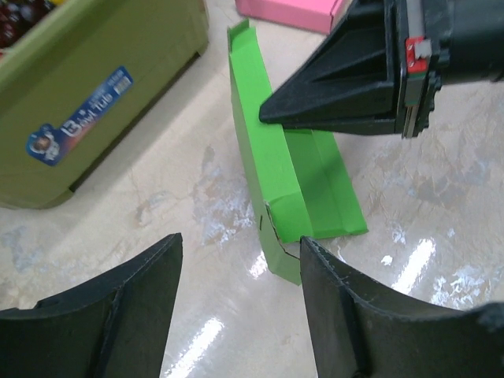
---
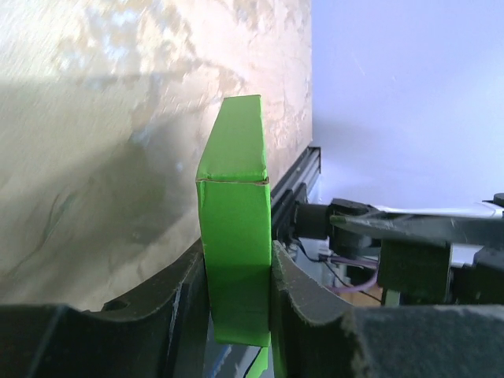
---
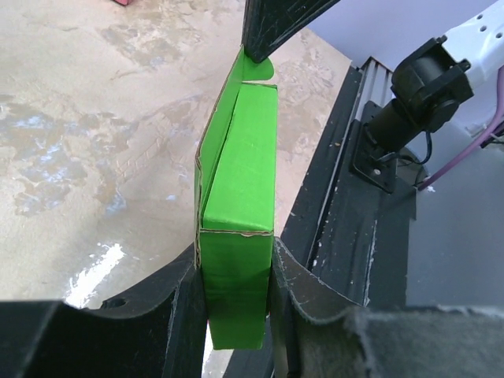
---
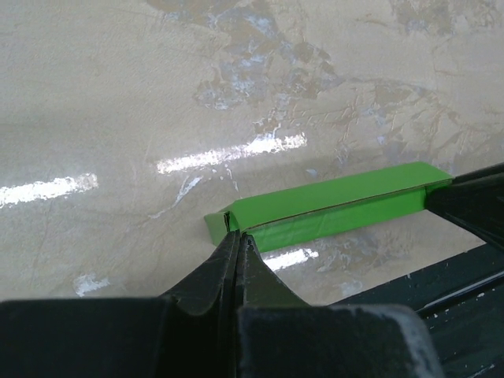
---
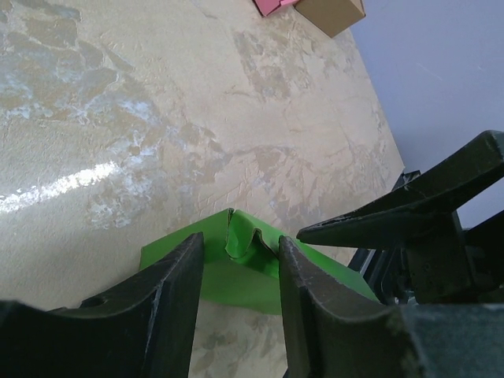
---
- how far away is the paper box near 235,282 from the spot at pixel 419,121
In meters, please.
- 0.614 meters
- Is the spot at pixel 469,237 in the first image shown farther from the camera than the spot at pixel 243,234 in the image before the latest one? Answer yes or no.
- yes
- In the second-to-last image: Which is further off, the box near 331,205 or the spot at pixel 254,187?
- the spot at pixel 254,187
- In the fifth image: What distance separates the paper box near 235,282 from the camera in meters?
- 0.170 meters
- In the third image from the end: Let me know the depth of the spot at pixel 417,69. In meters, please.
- 0.375 meters
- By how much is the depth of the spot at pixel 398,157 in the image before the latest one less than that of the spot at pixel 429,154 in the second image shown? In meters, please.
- 0.412 meters
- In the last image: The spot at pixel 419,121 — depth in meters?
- 0.635 meters
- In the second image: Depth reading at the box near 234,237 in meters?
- 0.106 meters
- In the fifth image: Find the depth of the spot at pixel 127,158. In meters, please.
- 0.200 meters
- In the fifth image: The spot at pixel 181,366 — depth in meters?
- 0.096 meters
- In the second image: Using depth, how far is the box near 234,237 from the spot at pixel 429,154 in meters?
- 0.717 meters
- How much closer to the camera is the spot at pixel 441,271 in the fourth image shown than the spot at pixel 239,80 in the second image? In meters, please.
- 0.043 meters
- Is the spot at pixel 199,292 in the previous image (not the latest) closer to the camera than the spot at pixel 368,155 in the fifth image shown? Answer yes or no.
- yes
